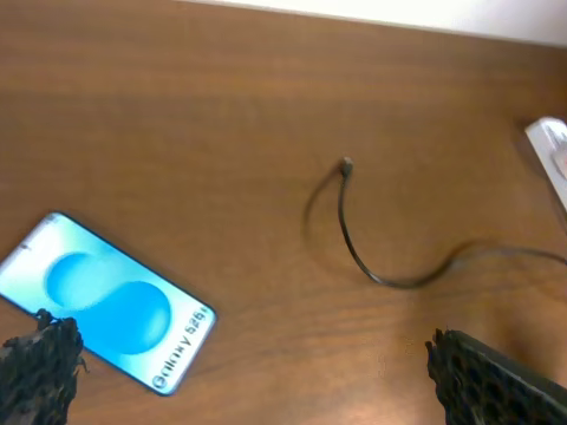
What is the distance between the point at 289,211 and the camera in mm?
387

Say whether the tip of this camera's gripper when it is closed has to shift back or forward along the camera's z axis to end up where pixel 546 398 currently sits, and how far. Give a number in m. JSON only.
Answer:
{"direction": "back", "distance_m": 0.030}

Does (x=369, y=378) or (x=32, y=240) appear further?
(x=369, y=378)

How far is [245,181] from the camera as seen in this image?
1.259 ft

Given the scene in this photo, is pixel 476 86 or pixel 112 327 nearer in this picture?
pixel 112 327

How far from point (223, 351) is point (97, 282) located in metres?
0.114

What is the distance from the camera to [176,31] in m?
0.433

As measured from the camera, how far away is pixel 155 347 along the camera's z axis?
0.286 metres

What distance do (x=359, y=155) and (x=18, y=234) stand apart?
349 millimetres

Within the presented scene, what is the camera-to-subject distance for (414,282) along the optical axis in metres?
0.405

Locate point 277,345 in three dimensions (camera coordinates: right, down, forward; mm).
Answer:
(-6, 114, 328)

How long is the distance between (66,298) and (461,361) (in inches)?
11.03

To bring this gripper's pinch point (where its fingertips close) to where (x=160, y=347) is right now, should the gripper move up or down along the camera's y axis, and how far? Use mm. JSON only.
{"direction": "down", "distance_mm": 69}

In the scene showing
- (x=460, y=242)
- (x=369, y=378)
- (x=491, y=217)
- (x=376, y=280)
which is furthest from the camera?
(x=491, y=217)

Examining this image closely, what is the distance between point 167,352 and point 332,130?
0.984 feet

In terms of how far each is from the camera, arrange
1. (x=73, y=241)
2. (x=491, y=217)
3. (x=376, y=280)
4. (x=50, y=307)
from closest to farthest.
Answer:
(x=50, y=307) < (x=73, y=241) < (x=376, y=280) < (x=491, y=217)

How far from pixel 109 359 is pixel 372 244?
0.268m

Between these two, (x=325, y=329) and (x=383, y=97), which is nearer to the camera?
(x=325, y=329)

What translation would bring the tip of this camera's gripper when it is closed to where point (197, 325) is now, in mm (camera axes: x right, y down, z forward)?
(-63, 56, 208)

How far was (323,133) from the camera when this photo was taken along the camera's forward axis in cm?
44.5

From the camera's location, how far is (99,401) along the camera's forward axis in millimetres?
266

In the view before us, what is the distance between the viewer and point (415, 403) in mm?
352

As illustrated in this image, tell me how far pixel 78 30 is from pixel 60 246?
0.793ft

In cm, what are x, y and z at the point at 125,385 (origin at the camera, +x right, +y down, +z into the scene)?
(-11.7, 12.8, 27.6)

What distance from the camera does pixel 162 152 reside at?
364mm

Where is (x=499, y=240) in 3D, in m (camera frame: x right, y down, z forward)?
(0.259, 0.033, 0.474)

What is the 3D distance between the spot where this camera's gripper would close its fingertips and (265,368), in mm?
241
